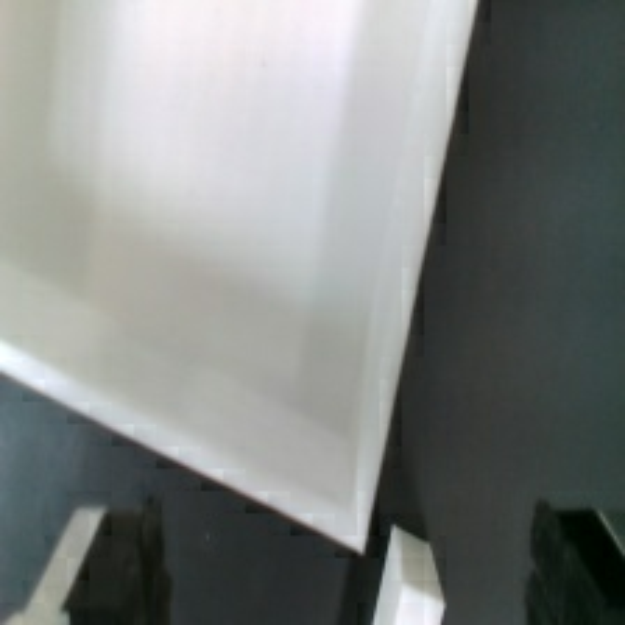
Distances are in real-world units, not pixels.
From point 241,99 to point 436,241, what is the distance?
0.100 m

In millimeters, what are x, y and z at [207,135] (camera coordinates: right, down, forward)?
(-51, -45, 206)

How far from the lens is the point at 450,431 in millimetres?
227

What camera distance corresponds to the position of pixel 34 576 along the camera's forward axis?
0.240 m

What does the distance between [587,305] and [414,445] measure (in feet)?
0.303

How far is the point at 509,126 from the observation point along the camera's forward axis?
206 millimetres

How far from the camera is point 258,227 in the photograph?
211mm

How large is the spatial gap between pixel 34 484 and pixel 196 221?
0.394ft

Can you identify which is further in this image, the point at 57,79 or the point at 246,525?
the point at 246,525

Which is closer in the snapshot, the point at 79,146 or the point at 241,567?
the point at 79,146

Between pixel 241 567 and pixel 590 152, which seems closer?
pixel 590 152

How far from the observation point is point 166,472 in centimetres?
23.2

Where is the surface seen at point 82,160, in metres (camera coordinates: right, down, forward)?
(-0.111, -0.039, 0.209)

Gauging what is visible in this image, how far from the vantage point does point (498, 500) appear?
23.1cm

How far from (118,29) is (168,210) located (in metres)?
0.050

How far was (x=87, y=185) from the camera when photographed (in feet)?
0.690

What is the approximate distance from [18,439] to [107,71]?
11.8 centimetres

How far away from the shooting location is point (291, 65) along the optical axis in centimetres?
20.2

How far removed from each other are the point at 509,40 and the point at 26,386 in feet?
0.832

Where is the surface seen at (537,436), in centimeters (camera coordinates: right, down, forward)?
(11.3, 3.7, 22.6)

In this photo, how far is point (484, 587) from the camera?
238mm
